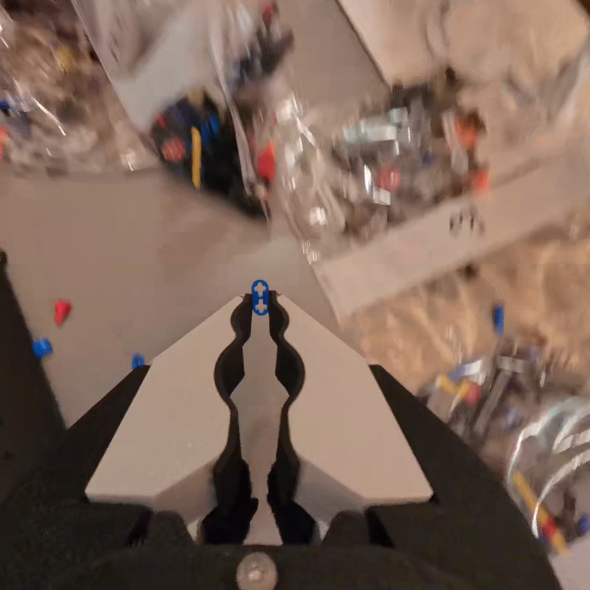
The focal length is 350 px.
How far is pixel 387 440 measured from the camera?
0.074 m

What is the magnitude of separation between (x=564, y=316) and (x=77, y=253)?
1.164ft

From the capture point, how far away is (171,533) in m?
0.051

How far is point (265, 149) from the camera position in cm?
25.7

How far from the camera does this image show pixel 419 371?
0.251 meters

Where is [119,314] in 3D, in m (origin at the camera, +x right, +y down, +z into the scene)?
(-0.128, 0.016, 0.242)

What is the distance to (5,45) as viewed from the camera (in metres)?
0.271

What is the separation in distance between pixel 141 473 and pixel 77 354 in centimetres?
21.3

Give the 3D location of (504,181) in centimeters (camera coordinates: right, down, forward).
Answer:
(14.9, -7.9, 28.3)

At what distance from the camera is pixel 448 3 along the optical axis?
319mm

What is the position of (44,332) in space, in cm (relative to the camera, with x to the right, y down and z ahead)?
(-18.1, 2.8, 23.4)

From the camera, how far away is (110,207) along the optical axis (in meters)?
0.263

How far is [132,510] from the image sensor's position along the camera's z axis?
55mm

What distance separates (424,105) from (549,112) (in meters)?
0.086

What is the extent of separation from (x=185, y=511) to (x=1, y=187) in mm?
310

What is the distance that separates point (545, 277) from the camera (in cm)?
27.7

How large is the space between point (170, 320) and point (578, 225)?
0.293m
